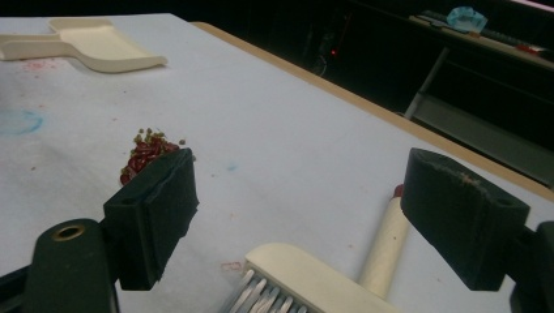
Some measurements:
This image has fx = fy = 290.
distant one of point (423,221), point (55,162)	point (55,162)
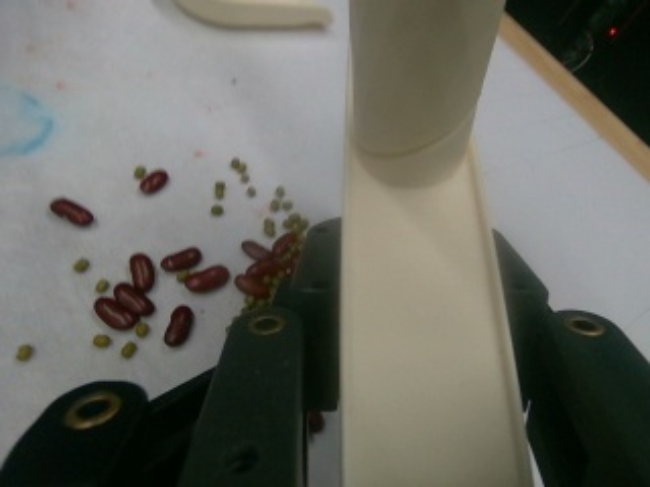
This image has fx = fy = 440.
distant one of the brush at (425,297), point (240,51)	point (240,51)
